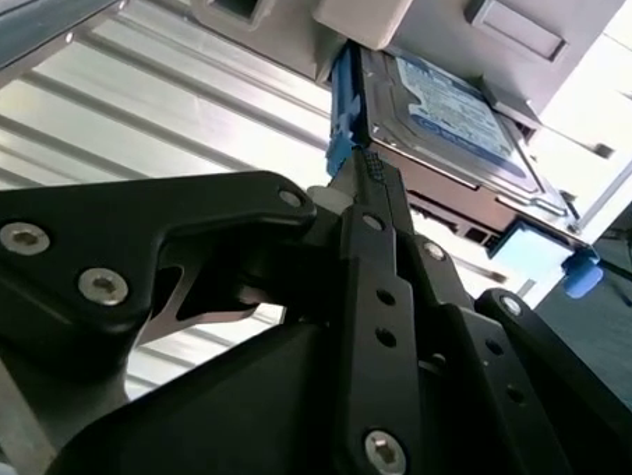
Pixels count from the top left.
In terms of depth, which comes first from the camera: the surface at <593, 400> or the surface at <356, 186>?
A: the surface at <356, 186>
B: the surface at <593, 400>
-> B: the surface at <593, 400>
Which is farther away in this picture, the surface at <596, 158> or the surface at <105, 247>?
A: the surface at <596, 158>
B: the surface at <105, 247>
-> A: the surface at <596, 158>
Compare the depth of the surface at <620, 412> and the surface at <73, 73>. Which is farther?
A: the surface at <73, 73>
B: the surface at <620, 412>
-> A: the surface at <73, 73>
